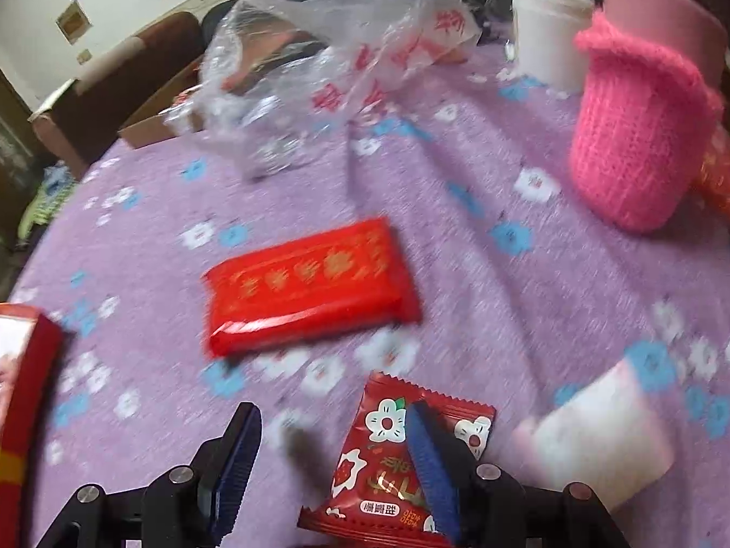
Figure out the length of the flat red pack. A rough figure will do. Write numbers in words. One hundred millimetres
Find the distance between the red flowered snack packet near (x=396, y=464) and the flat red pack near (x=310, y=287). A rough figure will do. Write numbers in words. Eighty-three millimetres
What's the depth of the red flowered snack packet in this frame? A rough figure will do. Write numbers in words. One hundred six millimetres
